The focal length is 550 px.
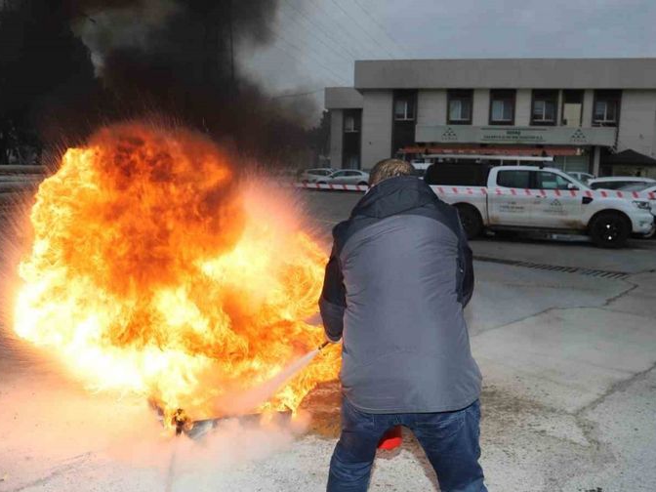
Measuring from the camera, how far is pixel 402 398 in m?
2.20

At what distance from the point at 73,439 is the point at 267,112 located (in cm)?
292

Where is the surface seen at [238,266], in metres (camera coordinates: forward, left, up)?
(4.27, 0.69, -0.16)

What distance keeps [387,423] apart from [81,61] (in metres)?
3.37

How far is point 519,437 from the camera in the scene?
3856 mm

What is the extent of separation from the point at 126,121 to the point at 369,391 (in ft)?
9.51

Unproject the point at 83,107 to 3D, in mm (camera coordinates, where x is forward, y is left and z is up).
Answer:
(4068, 1834, 1036)

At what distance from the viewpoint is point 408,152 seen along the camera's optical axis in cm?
2821

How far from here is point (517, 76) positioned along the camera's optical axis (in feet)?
116

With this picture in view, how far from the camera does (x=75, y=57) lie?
12.9ft

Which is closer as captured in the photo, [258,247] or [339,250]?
[339,250]

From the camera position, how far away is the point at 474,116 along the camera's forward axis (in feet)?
119

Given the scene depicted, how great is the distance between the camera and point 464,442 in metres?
2.27

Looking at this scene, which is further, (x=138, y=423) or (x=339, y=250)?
(x=138, y=423)

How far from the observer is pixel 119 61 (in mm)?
3975

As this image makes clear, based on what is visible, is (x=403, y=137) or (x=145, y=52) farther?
(x=403, y=137)

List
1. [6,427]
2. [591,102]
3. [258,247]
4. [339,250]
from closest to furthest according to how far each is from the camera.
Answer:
[339,250] < [6,427] < [258,247] < [591,102]

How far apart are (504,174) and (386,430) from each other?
40.3ft

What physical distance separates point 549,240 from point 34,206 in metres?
13.1

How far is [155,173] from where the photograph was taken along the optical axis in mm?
3701

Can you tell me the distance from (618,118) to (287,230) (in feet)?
122

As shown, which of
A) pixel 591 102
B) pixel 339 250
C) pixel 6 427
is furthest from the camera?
pixel 591 102

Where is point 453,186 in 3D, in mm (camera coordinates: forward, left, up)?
(13896, -3087, 1460)
